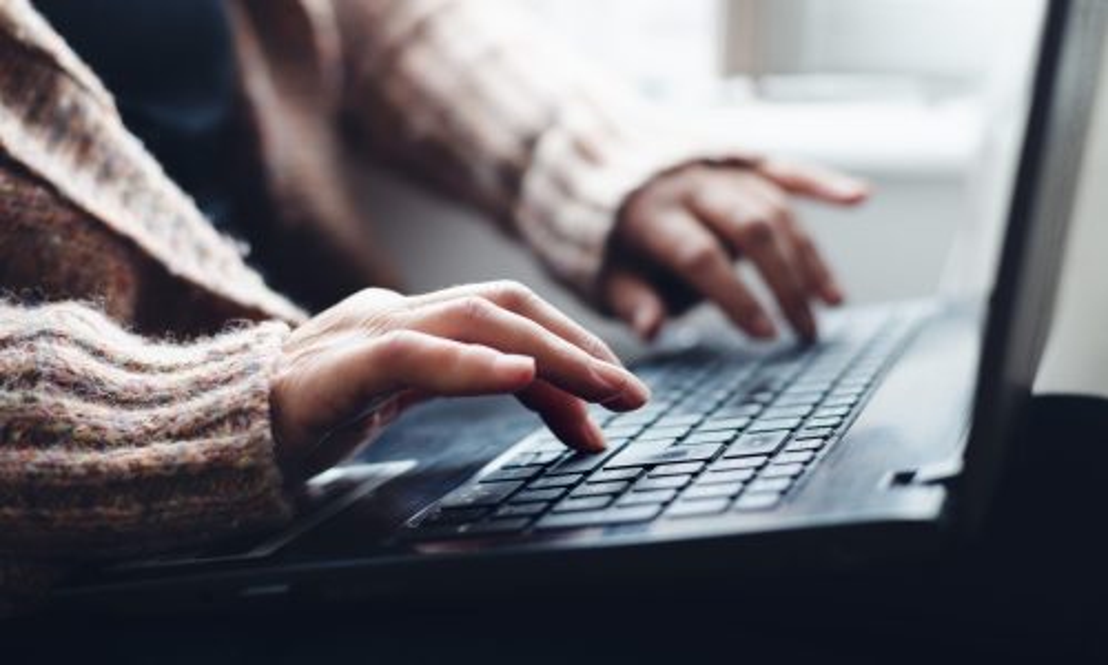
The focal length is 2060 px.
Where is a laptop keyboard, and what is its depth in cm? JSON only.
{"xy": [681, 444], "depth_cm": 66.8}
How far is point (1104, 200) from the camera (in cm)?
82.6
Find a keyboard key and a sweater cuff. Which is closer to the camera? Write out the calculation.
Keyboard key: at (599, 517), depth ~ 58.5 cm
Sweater cuff: at (599, 182), depth ~ 99.3 cm
Depths: 58.5 < 99.3
Closer to the camera: keyboard key
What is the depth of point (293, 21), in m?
1.034
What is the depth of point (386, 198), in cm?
128.5
